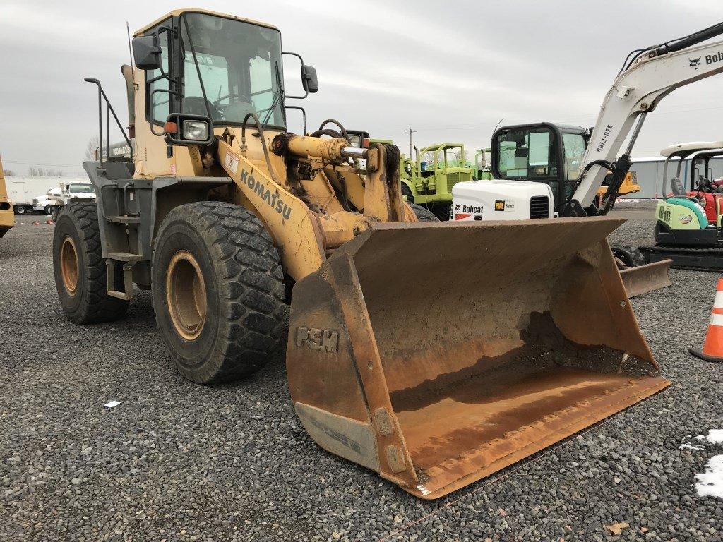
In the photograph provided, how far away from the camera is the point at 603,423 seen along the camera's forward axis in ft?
10.8

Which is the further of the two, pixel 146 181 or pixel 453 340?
pixel 146 181

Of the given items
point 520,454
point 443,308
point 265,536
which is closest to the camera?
point 265,536

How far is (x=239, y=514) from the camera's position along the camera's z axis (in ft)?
8.23

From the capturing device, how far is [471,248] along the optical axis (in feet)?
11.3

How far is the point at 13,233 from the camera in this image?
2030cm

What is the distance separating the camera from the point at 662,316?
6148 millimetres

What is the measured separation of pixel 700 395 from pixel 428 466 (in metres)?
2.16

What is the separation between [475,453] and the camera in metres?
2.78

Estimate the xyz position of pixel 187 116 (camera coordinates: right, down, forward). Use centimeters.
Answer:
(-129, -114, 438)

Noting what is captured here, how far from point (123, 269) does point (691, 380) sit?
4664 mm

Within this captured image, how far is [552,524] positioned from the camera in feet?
7.89

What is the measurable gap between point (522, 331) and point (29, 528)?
10.1 feet

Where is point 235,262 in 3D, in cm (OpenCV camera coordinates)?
(-79, -5, 370)

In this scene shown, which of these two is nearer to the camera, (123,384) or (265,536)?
(265,536)

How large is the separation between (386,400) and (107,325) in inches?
169

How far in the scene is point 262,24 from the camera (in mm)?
5129

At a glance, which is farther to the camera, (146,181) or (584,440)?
(146,181)

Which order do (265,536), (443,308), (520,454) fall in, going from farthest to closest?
(443,308) → (520,454) → (265,536)

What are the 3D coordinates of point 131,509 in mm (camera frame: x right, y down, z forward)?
(-987, 1024, 2547)

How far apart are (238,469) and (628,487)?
5.96ft

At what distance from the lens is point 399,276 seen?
340 centimetres

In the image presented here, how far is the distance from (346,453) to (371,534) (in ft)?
1.74
